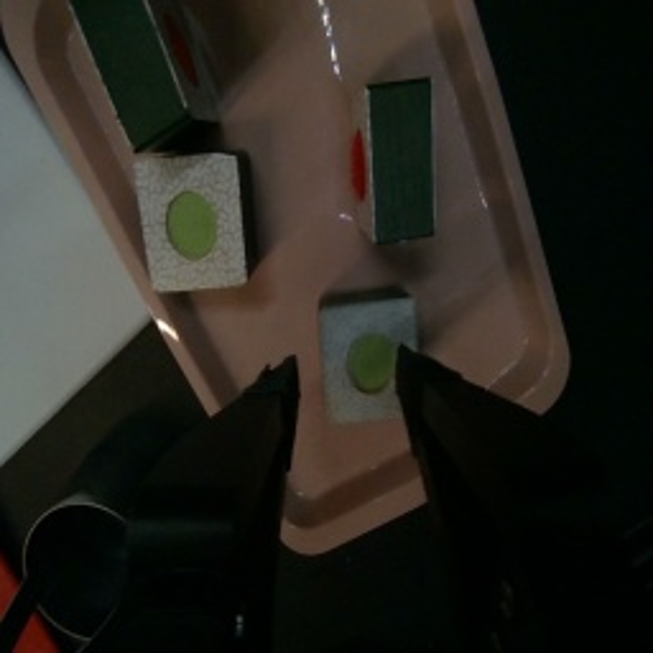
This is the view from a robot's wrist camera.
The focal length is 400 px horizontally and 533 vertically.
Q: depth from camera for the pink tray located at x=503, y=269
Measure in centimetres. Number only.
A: 17.7
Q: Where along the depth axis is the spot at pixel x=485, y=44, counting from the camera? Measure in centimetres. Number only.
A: 14.6
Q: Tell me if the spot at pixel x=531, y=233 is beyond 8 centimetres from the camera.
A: yes
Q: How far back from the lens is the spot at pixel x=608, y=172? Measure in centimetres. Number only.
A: 16.7
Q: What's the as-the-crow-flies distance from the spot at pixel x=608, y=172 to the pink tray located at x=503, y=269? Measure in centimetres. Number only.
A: 5.1
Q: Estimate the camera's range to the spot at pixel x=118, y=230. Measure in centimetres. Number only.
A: 15.9
